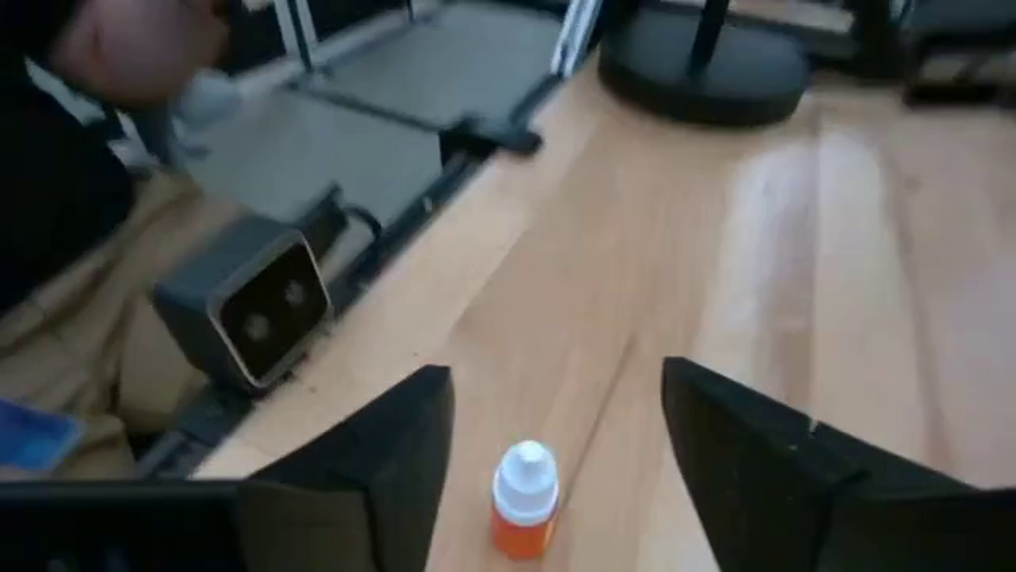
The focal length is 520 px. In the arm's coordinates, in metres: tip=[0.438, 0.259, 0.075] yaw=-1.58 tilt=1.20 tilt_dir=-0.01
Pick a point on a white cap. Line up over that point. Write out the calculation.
White cap: at (527, 469)
Going straight down, the gripper lands at: (549, 461)
Error right in the picture ≈ -0.005 m
Error up in the picture ≈ -0.001 m
Picture right, in the arm's axes = (cos(yaw), sin(yaw)) = (cos(-1.58), sin(-1.58)) = (-0.009, -1.000)
Picture up, in the arm's axes = (-sin(yaw), cos(yaw)) = (1.000, -0.009)
Move = error right × picture right + error up × picture up = -0.005 × (-0.009, -1.000) + (-0.001) × (1.000, -0.009) = (-0.001, 0.005) m
New position = tip + move = (0.438, 0.259) + (-0.001, 0.005) = (0.437, 0.264) m
Length of the move = √((-0.001)² + 0.005²) = 0.005 m
Lined up before moving (within 0.02 m)? 0.005 < 0.02, so yes
